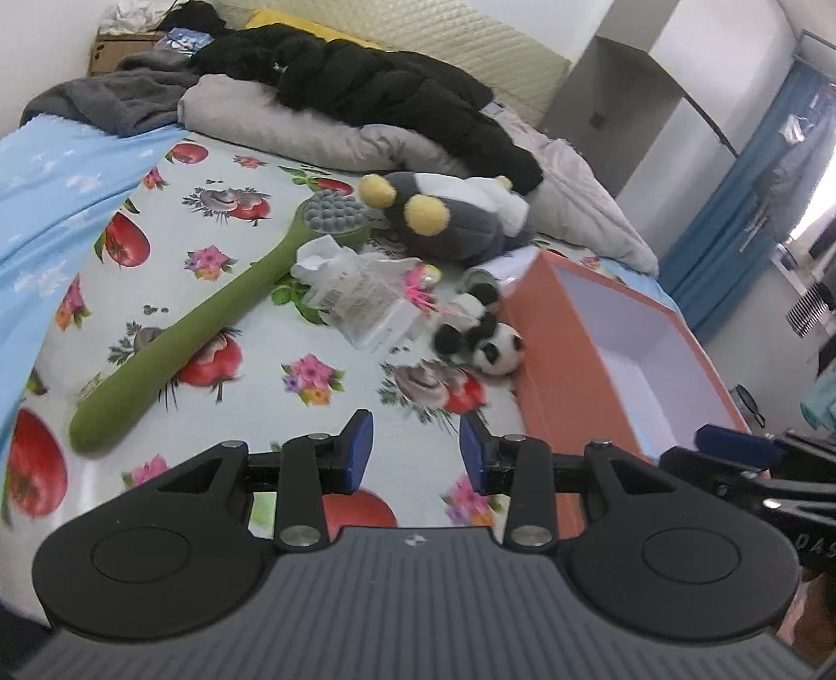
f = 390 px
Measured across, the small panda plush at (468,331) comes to 96 mm.
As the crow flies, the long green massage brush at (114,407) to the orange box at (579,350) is 399 mm.
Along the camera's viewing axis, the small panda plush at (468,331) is 434 mm out.
